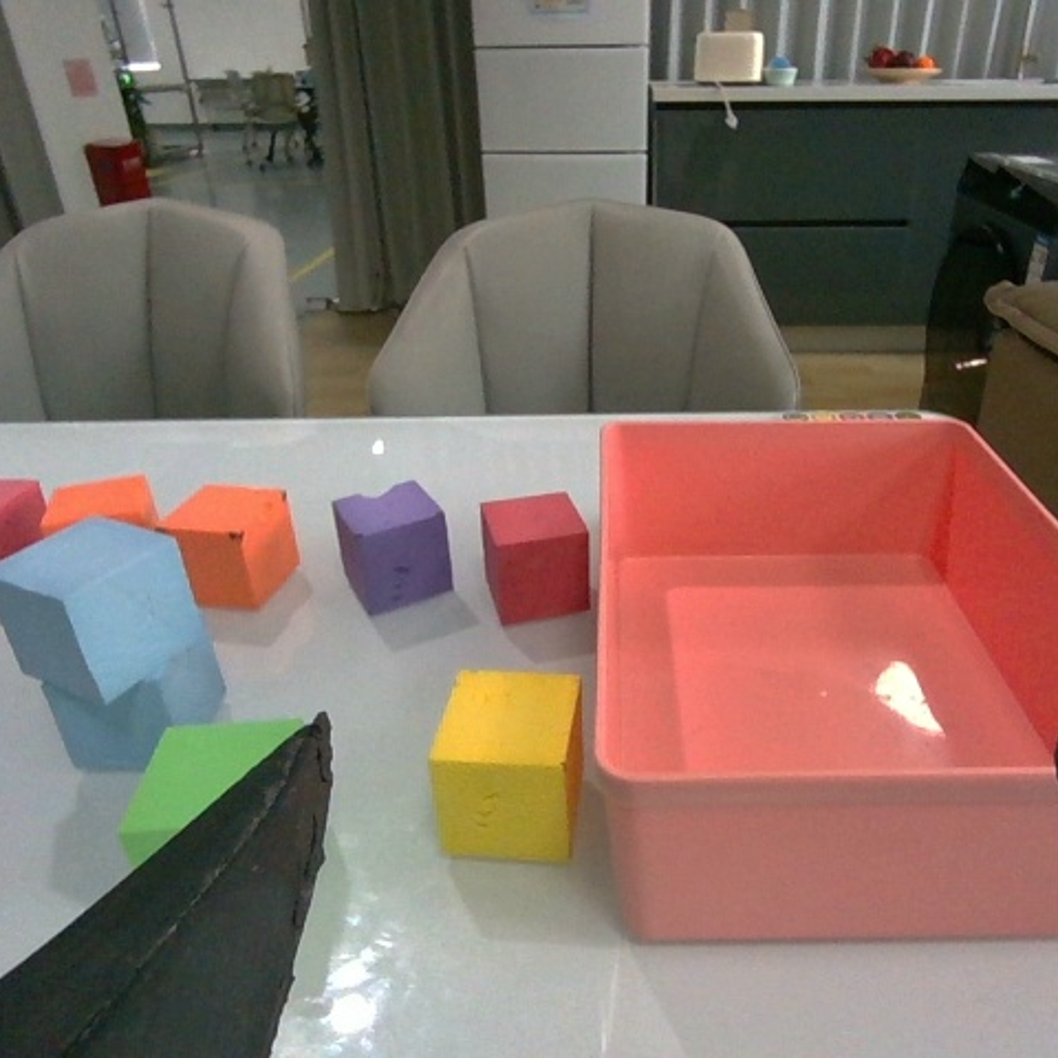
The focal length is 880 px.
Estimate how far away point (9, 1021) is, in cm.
6.1
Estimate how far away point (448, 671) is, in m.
0.533
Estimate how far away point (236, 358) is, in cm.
100.0
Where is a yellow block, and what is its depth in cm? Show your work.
Location: (510, 763)
Endpoints: (504, 671), (504, 858)
Size in the image = 858 - 671 = 187 px
Physical size ≈ 8.6 cm
Depth = focal length · physical size / size in the image = 880 · 8.6 / 187 = 40.5 cm
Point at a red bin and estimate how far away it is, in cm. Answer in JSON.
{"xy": [851, 862], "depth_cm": 33.3}
